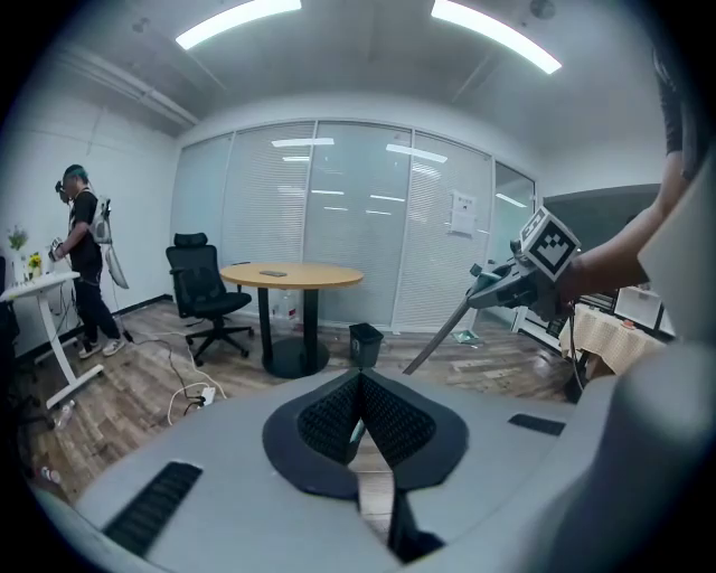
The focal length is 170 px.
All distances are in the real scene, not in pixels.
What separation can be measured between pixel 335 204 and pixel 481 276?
1.681 meters

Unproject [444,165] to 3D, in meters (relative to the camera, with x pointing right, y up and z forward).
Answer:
(0.963, 1.363, 1.552)

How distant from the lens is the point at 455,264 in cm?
181.3

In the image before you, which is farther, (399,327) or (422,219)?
(399,327)

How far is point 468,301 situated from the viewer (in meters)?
0.265

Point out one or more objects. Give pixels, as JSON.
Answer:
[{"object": "handle pole", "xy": [442, 335]}]

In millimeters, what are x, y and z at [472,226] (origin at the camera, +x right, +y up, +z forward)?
(1332, 696, 1714)

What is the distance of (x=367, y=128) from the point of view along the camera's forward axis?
4.759 feet

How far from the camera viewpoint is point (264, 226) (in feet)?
5.456

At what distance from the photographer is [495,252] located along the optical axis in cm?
215.8

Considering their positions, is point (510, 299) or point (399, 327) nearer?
point (510, 299)

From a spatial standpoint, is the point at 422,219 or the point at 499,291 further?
the point at 422,219

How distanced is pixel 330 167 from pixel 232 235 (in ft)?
4.459

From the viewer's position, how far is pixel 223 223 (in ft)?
5.343

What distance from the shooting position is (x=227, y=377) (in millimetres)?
917

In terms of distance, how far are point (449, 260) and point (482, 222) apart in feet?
2.168

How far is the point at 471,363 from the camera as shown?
137.4cm

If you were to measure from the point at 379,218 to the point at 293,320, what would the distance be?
143.2 centimetres
